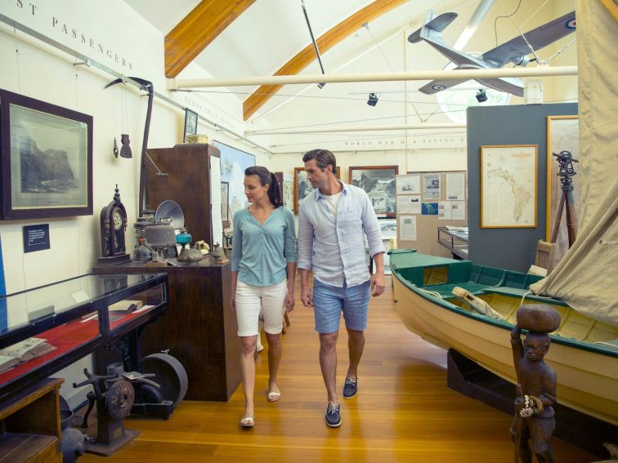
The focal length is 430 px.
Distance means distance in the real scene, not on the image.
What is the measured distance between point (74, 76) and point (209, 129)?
316 centimetres

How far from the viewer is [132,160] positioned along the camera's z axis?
3.90m

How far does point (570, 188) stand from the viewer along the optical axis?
4375 millimetres

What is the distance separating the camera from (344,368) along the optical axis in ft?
12.1

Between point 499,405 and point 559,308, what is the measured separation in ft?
2.60

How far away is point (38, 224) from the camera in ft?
8.99

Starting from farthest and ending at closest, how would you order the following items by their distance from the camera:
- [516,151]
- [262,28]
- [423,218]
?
[423,218]
[262,28]
[516,151]

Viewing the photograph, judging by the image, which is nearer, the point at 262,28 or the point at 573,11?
the point at 573,11

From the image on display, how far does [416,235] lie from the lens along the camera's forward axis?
734 centimetres

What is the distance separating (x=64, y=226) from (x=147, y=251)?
60 centimetres

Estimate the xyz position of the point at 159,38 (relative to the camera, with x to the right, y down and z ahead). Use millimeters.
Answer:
(-1536, -1986, 4441)

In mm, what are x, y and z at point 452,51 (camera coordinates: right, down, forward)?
(1627, -2049, 4895)

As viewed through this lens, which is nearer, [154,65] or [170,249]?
[170,249]

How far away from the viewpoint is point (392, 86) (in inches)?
399

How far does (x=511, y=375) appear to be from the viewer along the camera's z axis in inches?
98.5

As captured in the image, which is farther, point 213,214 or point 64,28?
point 213,214

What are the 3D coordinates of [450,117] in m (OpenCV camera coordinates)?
(3.36, -2.71, 10.23)

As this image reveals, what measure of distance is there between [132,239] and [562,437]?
138 inches

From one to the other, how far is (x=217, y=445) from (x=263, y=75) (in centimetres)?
617

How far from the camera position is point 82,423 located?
9.05 ft

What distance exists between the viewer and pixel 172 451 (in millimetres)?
2486

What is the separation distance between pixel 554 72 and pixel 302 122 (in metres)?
6.63

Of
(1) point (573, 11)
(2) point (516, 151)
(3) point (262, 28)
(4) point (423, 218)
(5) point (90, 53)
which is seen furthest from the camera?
(4) point (423, 218)
